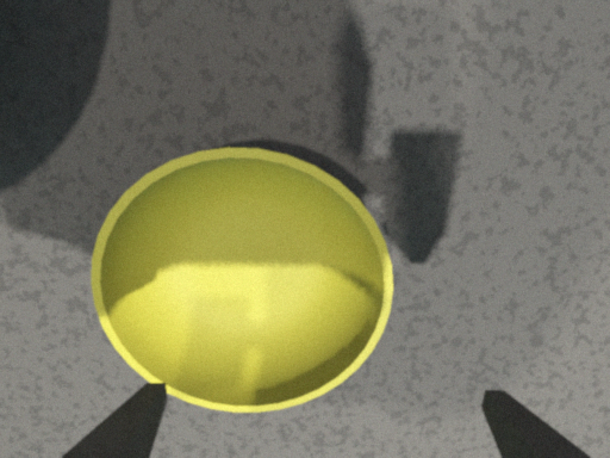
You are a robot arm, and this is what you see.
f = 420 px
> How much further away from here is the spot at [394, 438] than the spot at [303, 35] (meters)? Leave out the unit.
0.067
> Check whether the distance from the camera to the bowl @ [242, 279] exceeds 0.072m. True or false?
true
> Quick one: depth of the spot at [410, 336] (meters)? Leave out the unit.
0.185
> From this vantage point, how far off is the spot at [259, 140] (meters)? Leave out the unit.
0.151
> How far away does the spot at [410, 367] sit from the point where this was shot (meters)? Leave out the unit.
0.191
